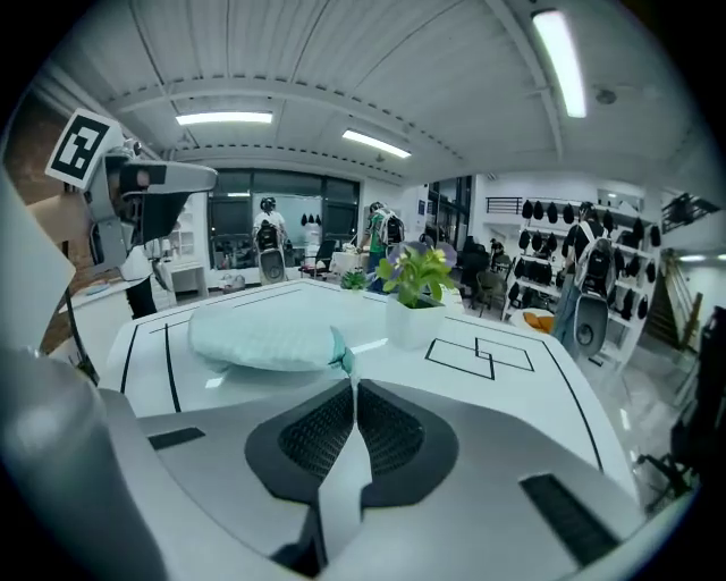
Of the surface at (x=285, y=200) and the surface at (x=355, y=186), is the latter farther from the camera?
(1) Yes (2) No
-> (1) Yes
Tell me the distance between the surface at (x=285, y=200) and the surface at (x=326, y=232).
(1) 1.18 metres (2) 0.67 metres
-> (1) 1.18 metres
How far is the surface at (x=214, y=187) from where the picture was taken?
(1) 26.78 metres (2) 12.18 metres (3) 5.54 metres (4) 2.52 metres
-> (4) 2.52 metres
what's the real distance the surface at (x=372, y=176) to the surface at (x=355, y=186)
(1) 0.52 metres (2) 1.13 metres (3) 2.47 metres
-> (1) 0.52 metres
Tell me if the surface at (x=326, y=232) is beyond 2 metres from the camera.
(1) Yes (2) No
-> (1) Yes
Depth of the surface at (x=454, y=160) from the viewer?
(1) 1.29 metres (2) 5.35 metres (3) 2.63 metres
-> (3) 2.63 metres
